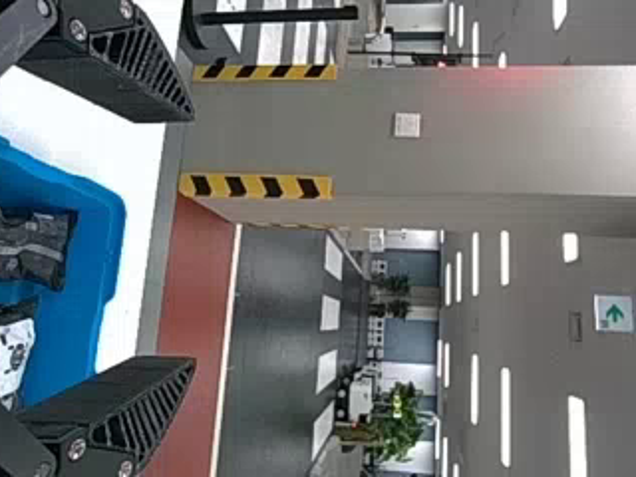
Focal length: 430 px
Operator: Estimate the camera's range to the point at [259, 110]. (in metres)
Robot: It's 2.26 metres away.
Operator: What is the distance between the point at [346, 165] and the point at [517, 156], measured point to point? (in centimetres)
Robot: Straight line: 81 centimetres.
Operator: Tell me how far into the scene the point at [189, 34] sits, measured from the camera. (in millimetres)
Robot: Close to 2343 millimetres.
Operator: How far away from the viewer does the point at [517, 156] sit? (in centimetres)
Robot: 197 centimetres or so.
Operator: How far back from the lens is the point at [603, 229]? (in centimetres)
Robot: The camera is 240 centimetres from the point at [603, 229].
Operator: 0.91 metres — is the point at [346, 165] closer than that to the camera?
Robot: nope
